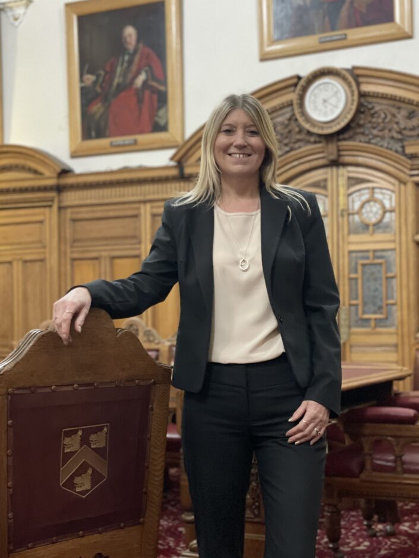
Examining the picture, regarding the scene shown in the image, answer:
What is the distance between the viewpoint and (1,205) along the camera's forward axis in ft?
31.7

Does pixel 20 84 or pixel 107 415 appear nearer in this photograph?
pixel 107 415

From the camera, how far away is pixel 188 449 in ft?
7.91

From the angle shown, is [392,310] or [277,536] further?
[392,310]

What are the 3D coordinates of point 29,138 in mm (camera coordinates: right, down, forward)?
(-2151, -1673, 9674)

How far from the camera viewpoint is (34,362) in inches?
80.0

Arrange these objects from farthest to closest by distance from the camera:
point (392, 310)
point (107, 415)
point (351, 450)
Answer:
point (392, 310), point (351, 450), point (107, 415)

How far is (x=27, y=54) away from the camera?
971 centimetres

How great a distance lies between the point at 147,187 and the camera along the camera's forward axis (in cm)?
893

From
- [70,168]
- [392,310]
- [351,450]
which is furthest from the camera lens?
[70,168]

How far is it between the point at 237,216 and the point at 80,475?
879 mm

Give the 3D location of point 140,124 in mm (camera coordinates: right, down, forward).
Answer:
(-772, -1739, 9096)

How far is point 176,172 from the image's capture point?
28.6 feet

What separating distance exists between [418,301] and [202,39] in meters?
3.66

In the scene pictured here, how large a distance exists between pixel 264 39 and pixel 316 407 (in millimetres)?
6771

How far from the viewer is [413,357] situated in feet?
18.8

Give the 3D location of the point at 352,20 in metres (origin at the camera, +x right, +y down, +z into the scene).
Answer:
(1.42, -2.57, 8.07)

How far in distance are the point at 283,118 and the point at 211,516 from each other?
248 inches

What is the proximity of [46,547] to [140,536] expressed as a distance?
0.33m

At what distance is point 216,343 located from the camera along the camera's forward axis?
2.35 meters

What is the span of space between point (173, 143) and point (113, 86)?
108 cm

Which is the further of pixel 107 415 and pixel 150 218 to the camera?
pixel 150 218

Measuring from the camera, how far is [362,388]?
4.73m
